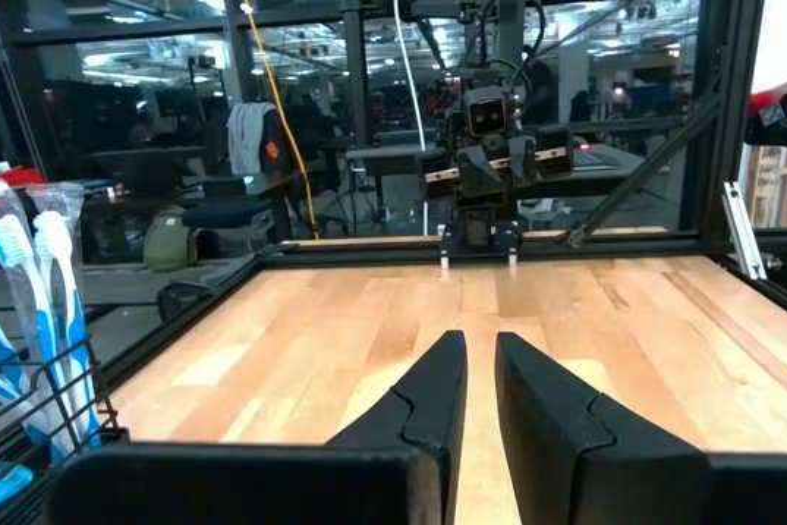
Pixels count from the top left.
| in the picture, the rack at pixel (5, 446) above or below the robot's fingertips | below |
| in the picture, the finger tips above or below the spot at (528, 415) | above |
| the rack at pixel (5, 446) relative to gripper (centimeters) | left: 31 / down: 18 / forward: 17 |
